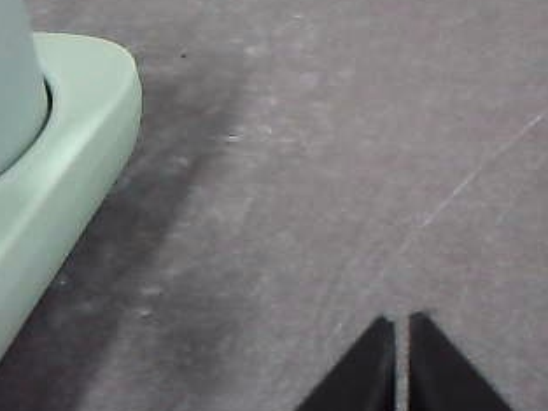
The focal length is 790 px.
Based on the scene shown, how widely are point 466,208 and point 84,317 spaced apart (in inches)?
6.14

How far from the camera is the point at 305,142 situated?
384 millimetres

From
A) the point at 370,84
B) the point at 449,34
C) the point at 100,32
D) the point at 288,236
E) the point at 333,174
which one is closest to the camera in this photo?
the point at 288,236

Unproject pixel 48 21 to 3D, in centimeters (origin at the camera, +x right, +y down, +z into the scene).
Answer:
(-14.0, -11.7, 52.1)

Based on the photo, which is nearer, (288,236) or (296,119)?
(288,236)

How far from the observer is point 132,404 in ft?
0.884

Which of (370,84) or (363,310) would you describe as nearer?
(363,310)

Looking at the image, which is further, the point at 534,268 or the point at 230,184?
the point at 230,184

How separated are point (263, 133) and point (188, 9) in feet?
0.544

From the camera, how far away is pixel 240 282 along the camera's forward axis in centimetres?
31.0

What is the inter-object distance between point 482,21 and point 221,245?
0.246m

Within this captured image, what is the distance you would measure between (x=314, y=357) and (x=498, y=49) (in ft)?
0.812

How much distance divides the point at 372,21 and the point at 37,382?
30.0cm

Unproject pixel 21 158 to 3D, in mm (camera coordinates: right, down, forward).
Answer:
(-86, -17, 291)

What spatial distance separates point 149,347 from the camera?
0.947 feet

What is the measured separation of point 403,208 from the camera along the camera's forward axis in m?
0.335

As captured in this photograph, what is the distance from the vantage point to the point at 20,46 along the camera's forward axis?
11.34 inches

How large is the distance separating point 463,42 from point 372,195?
6.23 inches

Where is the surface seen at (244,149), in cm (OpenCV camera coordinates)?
(-1.4, -2.7, 38.3)

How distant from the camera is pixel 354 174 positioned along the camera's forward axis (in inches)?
14.11

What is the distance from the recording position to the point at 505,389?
25.5 centimetres

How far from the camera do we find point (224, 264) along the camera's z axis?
0.319 m

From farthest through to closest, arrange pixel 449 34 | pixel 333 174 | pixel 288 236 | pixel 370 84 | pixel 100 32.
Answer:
pixel 100 32 → pixel 449 34 → pixel 370 84 → pixel 333 174 → pixel 288 236
